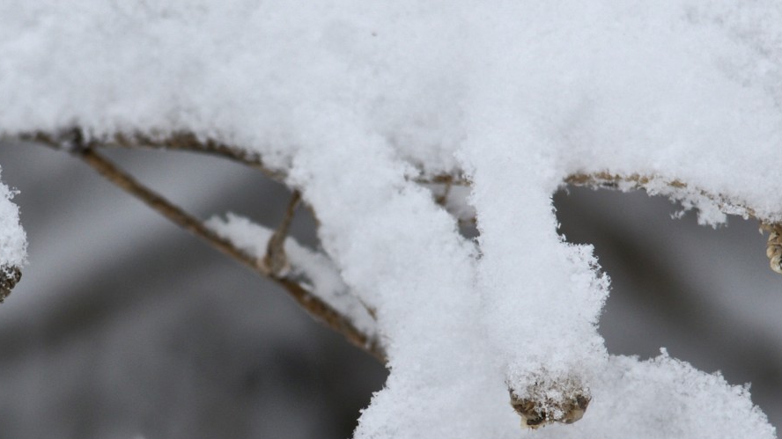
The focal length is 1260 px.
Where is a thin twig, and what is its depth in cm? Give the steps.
Position in the image: (231, 250)
Edge pixels: (69, 149), (383, 351)
Size in the image = sqrt((383 - 69)^2 + (351 - 149)^2) = 373 px
Actual size: about 3.4 cm
Depth = focal length * actual size / size in the image = 1260 * 3.4 / 373 = 11.5 cm
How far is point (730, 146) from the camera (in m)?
0.083
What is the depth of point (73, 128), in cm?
11.0
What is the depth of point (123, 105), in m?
0.109
